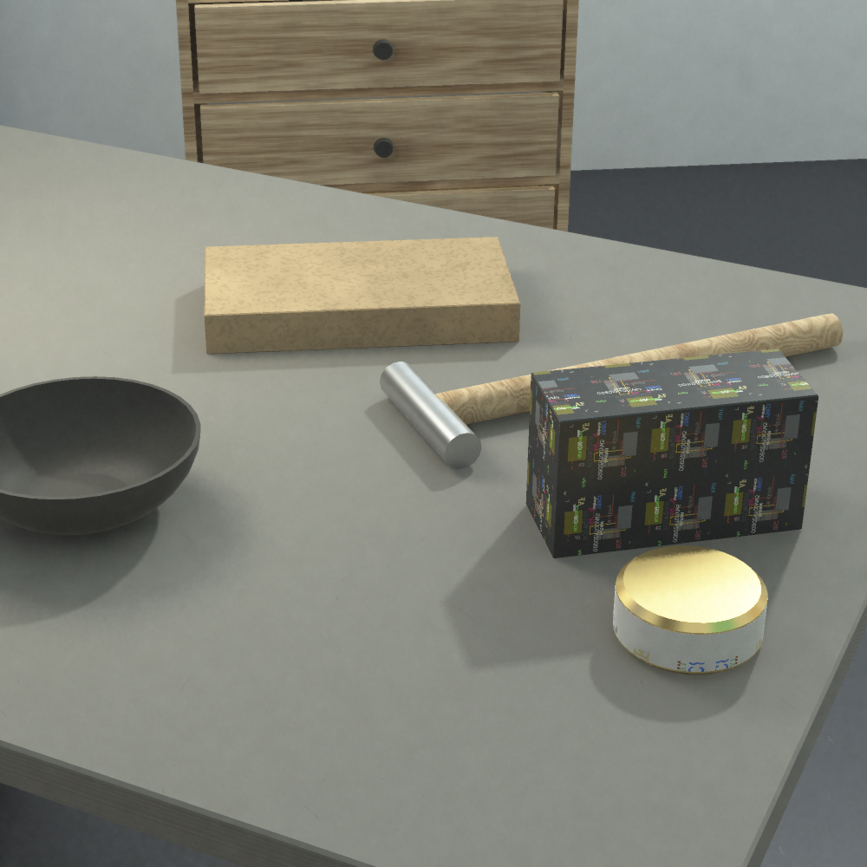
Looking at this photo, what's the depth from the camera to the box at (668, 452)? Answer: 1.09 metres
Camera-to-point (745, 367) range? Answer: 1.13 metres
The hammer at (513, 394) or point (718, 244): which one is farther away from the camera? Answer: point (718, 244)
